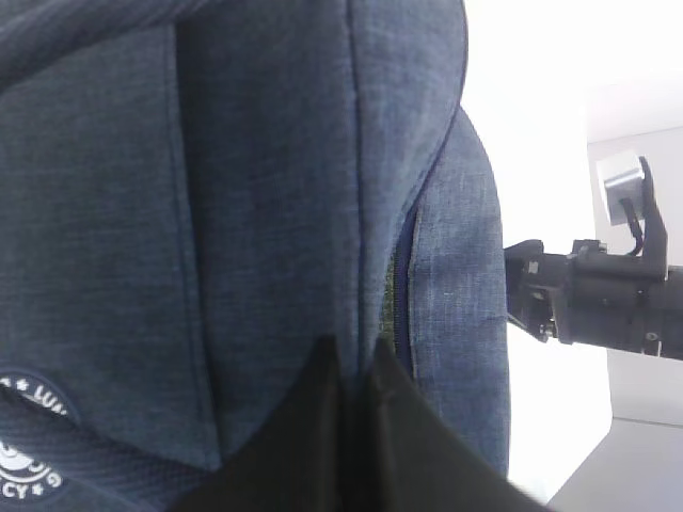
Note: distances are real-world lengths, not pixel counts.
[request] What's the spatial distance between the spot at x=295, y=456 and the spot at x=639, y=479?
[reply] About 53.4 inches
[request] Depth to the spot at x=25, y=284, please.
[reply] About 4.9 inches
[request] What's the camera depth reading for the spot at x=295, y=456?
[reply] About 2.9 inches
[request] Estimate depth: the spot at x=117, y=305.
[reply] About 4.9 inches
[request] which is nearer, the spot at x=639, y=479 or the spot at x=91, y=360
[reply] The spot at x=91, y=360
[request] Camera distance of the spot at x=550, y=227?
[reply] About 28.8 inches
